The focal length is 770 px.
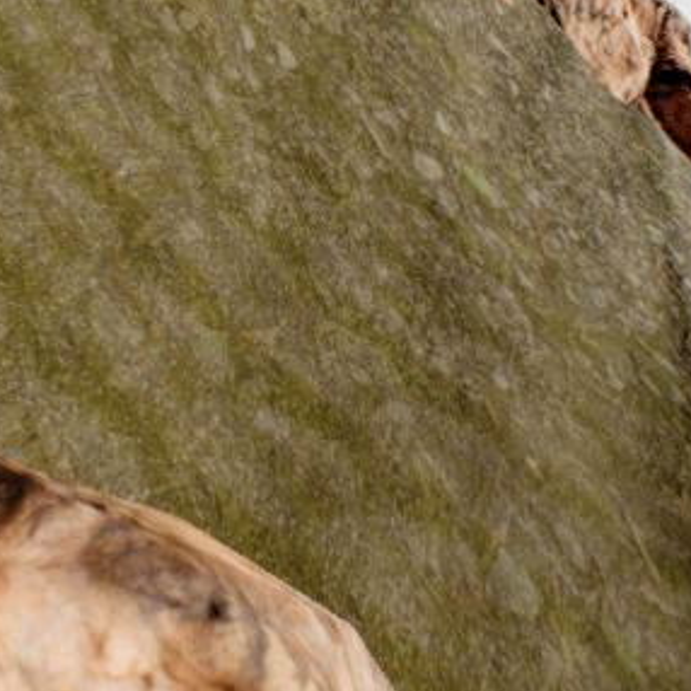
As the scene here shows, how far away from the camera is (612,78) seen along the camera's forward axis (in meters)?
46.3

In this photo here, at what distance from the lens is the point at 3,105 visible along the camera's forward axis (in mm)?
12696

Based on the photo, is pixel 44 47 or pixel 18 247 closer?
pixel 18 247

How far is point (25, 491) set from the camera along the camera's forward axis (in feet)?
25.9

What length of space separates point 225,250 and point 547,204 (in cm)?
1716

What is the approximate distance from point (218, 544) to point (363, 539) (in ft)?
11.2

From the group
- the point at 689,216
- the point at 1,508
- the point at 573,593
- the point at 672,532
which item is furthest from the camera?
the point at 689,216

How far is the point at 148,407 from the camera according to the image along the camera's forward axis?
1220 centimetres

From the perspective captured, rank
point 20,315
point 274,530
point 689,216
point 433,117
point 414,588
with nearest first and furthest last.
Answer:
point 20,315, point 274,530, point 414,588, point 433,117, point 689,216

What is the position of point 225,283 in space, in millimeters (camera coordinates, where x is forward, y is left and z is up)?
(15083, 2347, 1307)

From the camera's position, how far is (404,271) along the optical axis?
780 inches

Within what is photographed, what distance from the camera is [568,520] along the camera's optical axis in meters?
17.8

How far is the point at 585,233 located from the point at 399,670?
21001 millimetres

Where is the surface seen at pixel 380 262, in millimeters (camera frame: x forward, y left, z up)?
(19410, -870, 2229)

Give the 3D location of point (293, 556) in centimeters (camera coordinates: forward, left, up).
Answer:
(1263, 81, -309)

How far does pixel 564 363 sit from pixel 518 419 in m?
4.12

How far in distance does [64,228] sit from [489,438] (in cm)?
1018

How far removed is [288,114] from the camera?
2008 centimetres

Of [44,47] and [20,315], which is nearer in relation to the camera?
[20,315]

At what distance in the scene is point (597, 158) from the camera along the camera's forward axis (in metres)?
35.5

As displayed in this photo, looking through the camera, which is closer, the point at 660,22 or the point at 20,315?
the point at 20,315

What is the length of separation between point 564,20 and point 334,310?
127ft

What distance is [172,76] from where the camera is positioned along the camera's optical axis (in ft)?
55.8
